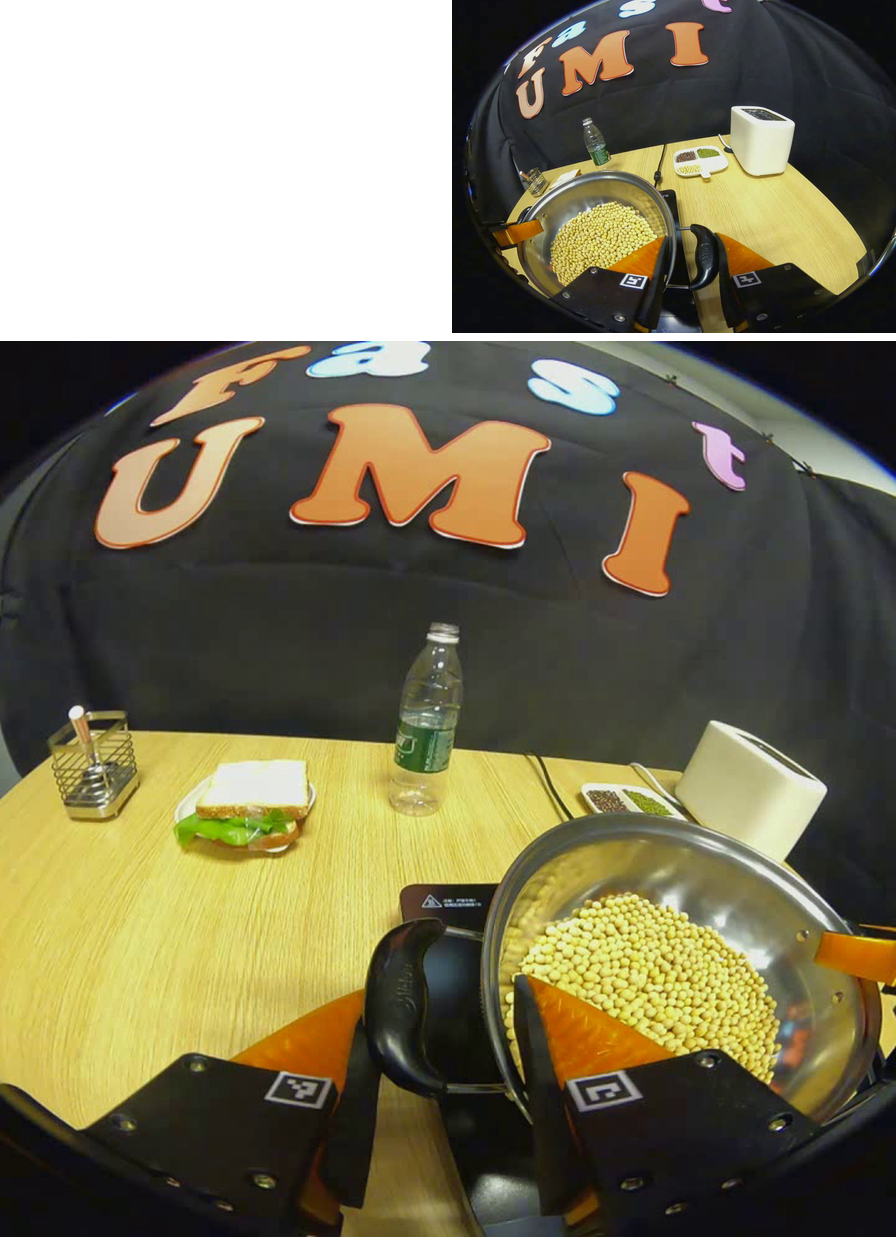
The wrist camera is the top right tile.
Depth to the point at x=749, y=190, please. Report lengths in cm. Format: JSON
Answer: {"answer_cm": 30.9}
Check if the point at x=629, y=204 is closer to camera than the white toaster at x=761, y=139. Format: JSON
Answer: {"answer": true}
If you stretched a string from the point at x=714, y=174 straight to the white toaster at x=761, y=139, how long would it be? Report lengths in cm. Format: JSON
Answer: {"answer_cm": 16.1}
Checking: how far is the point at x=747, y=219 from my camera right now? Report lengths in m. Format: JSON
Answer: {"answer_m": 0.248}
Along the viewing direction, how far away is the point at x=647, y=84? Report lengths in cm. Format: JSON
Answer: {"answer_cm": 51.7}
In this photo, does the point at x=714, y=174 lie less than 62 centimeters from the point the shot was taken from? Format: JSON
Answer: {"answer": true}
